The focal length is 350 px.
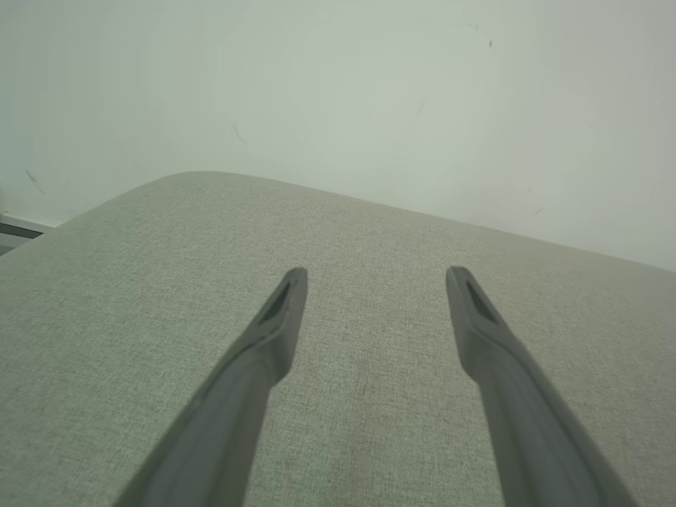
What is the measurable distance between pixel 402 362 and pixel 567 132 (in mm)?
548

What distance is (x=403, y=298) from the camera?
0.283 meters

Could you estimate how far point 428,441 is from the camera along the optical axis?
7.40 inches

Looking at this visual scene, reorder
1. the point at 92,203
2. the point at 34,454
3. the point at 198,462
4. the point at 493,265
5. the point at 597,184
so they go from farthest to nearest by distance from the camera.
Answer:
1. the point at 92,203
2. the point at 597,184
3. the point at 493,265
4. the point at 34,454
5. the point at 198,462

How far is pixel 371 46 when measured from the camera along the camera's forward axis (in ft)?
1.800

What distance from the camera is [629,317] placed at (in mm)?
301

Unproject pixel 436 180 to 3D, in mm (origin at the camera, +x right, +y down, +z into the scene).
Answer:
(183, -135, 623)

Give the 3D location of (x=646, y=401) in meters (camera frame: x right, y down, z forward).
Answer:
(0.226, 0.109, 0.217)

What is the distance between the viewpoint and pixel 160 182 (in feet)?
1.586

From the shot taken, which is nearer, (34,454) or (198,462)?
(198,462)

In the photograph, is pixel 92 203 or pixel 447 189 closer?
pixel 447 189

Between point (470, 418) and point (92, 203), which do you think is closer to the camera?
point (470, 418)

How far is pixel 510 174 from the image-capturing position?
593 mm

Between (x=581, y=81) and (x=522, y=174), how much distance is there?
166 mm

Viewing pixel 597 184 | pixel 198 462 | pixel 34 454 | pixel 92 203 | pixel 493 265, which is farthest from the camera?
pixel 92 203

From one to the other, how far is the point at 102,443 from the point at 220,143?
1.888 ft

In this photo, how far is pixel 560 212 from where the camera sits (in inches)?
23.81

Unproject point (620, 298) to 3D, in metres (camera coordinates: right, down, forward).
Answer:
(0.305, 0.048, 0.332)

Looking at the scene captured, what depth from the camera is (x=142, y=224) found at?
1.161 feet

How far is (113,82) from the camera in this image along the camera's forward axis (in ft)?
2.085

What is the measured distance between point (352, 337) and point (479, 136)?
48.6 cm

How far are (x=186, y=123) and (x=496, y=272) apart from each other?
59.4 centimetres

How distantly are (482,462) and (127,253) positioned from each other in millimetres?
316
